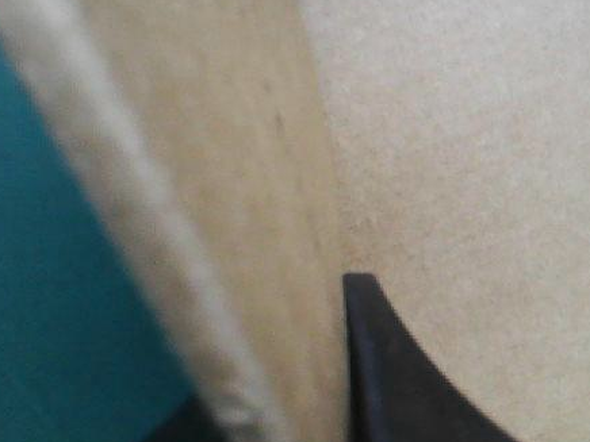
From the lens, pixel (x=310, y=356) is about 77 millimetres away.
Pixel (x=464, y=223) appears at a camera distance of 162 millimetres.
Taking depth into account, pixel (x=471, y=85) and pixel (x=575, y=329) are 69 millimetres apart.
Measured from the camera, pixel (x=575, y=329) is 171 millimetres away.
Seen from the camera, pixel (x=481, y=18) lies at a depth of 145 millimetres.
In this image, the depth of pixel (x=551, y=216) is roughly 161 millimetres.
